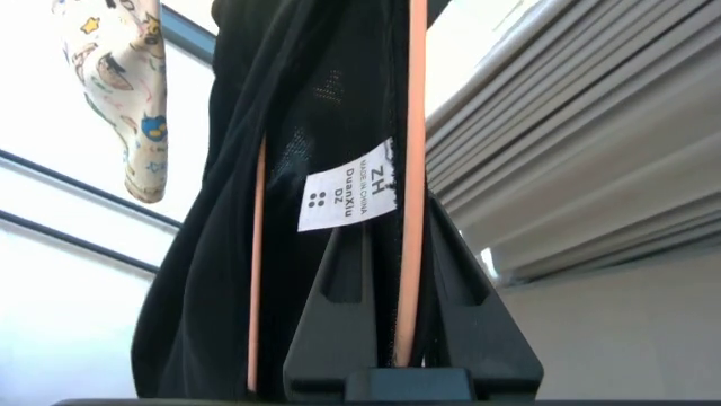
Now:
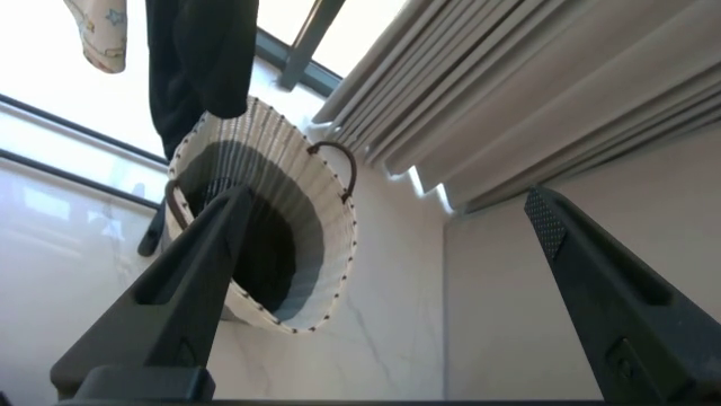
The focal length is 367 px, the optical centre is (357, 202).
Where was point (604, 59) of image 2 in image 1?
[683, 144]
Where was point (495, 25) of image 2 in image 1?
[554, 104]
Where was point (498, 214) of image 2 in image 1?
[551, 290]
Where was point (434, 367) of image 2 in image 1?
out of view
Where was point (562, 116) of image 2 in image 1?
[630, 198]
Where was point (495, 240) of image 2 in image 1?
[546, 320]
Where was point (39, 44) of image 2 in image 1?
[101, 117]
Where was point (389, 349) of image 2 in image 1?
out of view
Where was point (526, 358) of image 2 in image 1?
out of view
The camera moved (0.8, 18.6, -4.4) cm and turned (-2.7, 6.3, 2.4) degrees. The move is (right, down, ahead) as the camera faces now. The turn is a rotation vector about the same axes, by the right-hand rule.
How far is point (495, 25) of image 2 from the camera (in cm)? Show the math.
Match in image 1: (554, 104)
Lens distortion: small
Without the rotation = (554, 104) rotated by (2.7, -6.3, -2.4) degrees = (503, 84)
Parallax in y = 84 - 25 = 59 px
Pixels from centre = 84 - 202 = -118 px
Depth = (focal length * move down - pixels from centre * move ahead) / parallax = (367 * 18.6 - (-118) * (-4.4)) / 59 = (6826.2 - 519.2) / 59 = 6307 / 59 = 106.9 cm
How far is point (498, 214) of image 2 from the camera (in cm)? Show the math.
Match in image 1: (551, 290)
Lens distortion: small
Without the rotation = (551, 290) rotated by (2.7, -6.3, -2.4) degrees = (503, 261)
Parallax in y = 261 - 214 = 47 px
Pixels from centre = 261 - 202 = 59 px
Depth = (focal length * move down - pixels from centre * move ahead) / parallax = (367 * 18.6 - 59 * (-4.4)) / 47 = (6826.2 - (-259.6)) / 47 = 7085.8 / 47 = 150.8 cm
